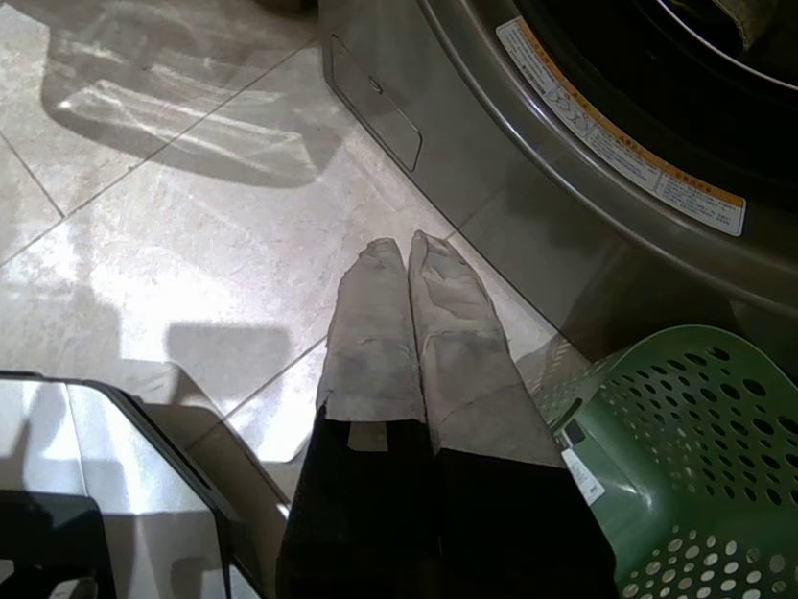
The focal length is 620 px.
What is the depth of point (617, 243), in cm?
51.1
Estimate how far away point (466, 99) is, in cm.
54.5
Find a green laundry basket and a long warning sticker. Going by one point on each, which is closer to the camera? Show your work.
Green laundry basket: pixel (755, 520), depth ~ 59.3 cm
Long warning sticker: pixel (703, 201), depth ~ 44.8 cm
Comparison: 44.8 < 59.3
Closer to the camera: long warning sticker
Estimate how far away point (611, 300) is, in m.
0.594
